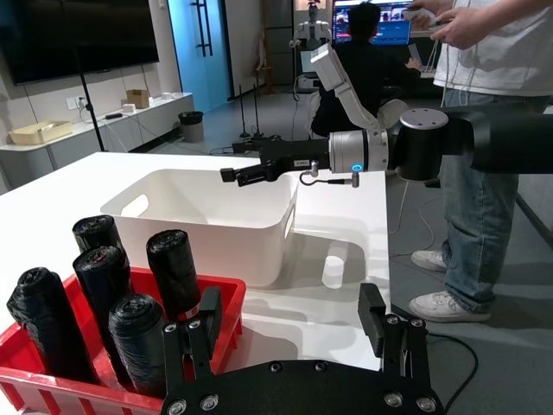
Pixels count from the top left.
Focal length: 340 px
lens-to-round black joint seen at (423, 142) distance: 415 mm
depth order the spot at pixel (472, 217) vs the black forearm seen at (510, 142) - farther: the spot at pixel (472, 217)
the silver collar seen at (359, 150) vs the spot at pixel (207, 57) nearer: the silver collar seen at (359, 150)
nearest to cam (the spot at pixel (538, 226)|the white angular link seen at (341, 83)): the white angular link seen at (341, 83)
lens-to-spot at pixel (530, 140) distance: 373 mm
